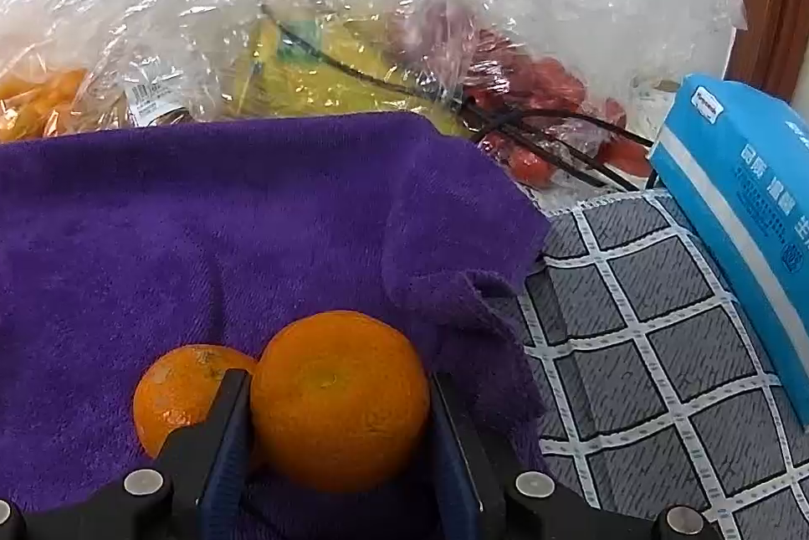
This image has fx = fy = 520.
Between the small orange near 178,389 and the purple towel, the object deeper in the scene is the purple towel.
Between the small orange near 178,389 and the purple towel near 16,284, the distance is 5 inches.
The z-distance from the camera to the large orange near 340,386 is 4 inches.
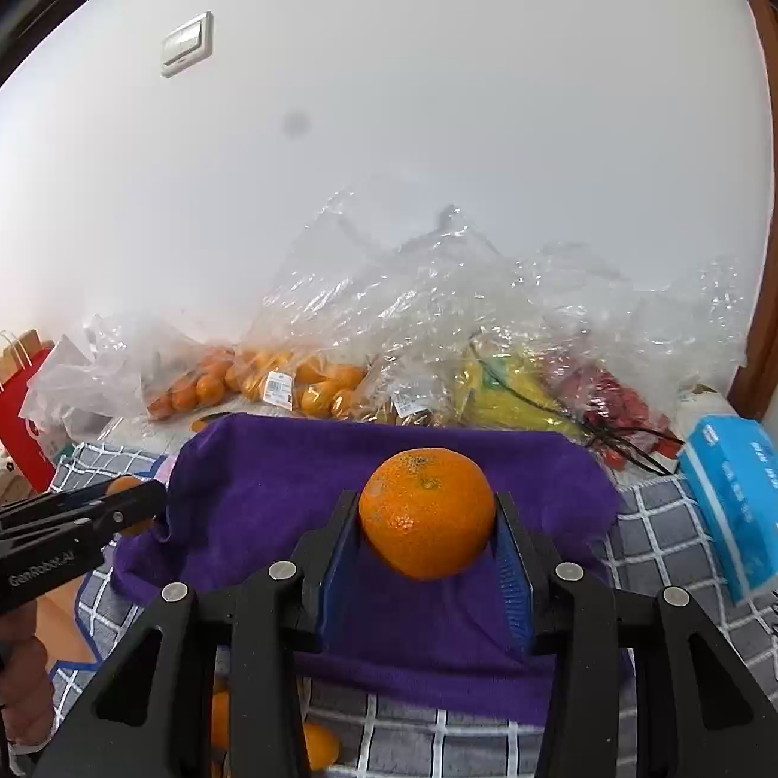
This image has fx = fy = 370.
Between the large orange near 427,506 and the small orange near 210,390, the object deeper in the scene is the small orange.
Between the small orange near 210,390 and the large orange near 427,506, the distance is 17 inches.
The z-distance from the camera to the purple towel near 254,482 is 12 inches.
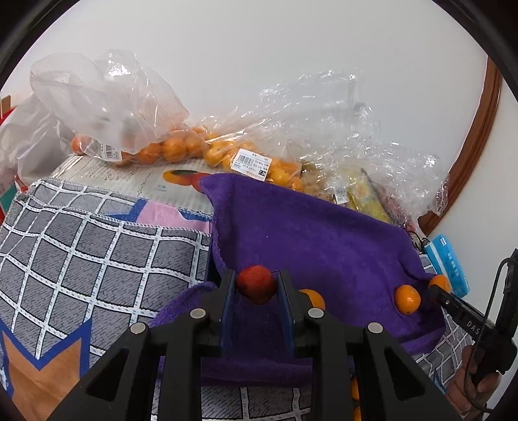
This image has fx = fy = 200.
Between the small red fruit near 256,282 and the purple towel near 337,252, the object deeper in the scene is the purple towel.
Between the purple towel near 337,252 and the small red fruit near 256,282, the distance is 7 inches.
